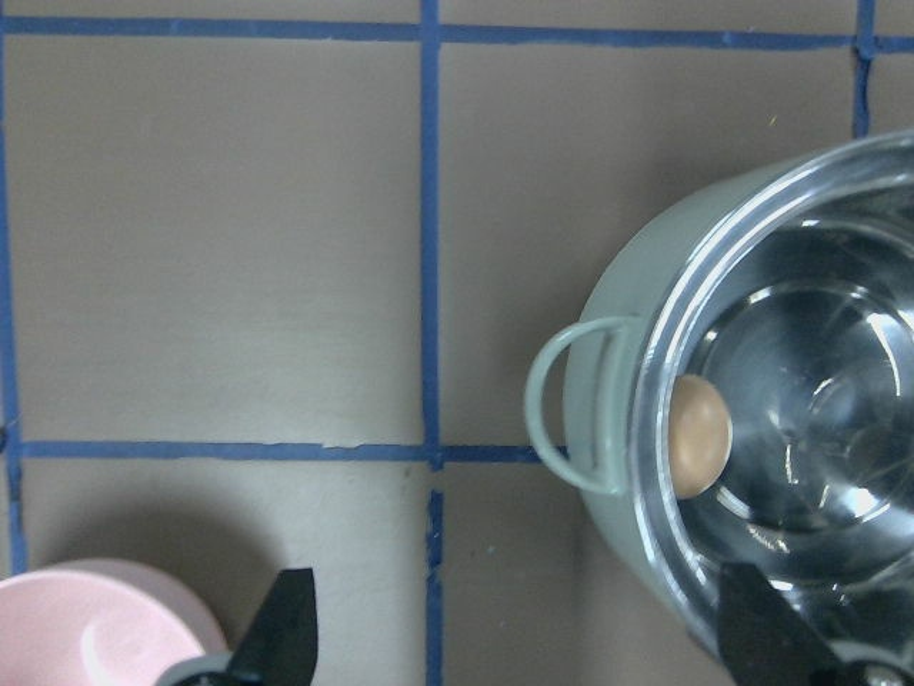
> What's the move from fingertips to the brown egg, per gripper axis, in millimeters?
The move is 97 mm right, 9 mm up and 149 mm forward.
